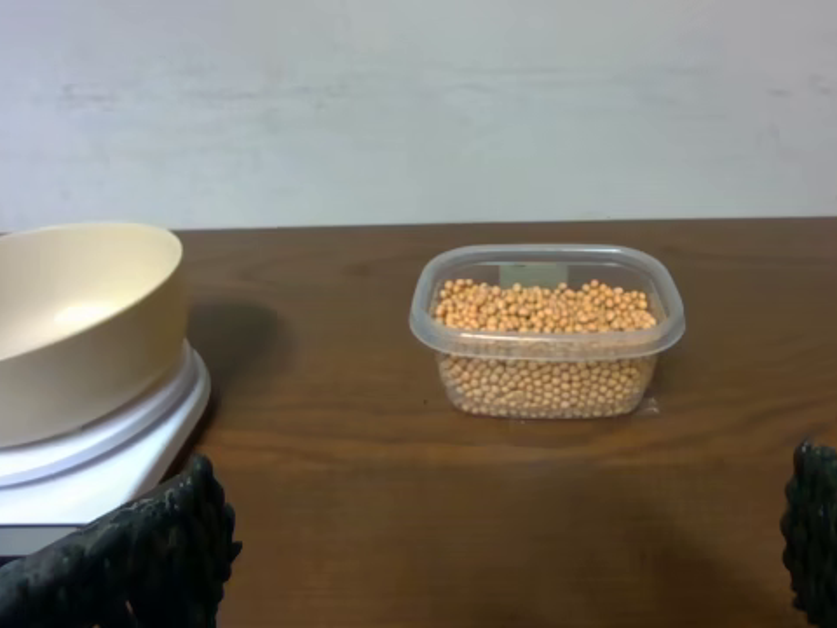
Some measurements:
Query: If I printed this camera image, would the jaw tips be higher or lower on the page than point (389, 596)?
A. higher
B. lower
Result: A. higher
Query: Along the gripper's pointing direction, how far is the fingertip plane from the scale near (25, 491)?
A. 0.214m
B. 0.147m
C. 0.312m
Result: B. 0.147m
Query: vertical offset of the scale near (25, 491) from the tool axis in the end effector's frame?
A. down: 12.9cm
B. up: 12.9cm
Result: A. down: 12.9cm
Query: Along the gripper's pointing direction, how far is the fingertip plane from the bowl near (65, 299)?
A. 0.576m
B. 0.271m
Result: B. 0.271m
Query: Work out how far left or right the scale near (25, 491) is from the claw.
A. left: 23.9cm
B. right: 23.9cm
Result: A. left: 23.9cm
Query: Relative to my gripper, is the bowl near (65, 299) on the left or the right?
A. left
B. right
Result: A. left
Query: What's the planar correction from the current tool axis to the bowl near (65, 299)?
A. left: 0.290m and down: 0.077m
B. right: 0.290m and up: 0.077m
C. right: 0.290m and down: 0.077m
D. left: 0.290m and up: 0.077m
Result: A. left: 0.290m and down: 0.077m
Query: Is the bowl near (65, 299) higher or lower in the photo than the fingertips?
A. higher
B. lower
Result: A. higher
